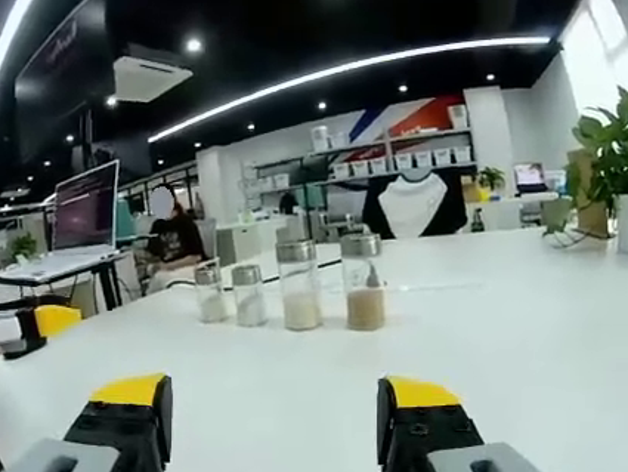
Query: How far is the surface at column 129, row 261 from the surface at column 271, row 188 (feet)? No need to be exact. Format: JSON
Result: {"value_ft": 12}
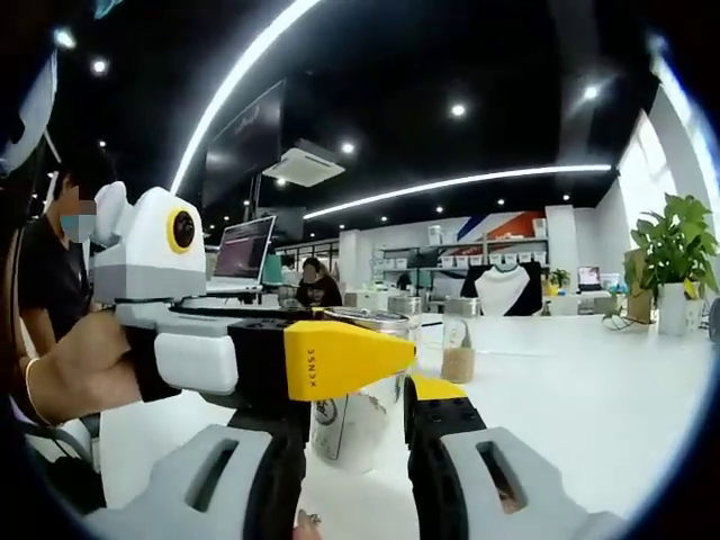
Query: How far is the surface at column 177, row 399 from the surface at column 412, row 185 (feet)? No need to be exact. Format: JSON
Result: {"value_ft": 16}
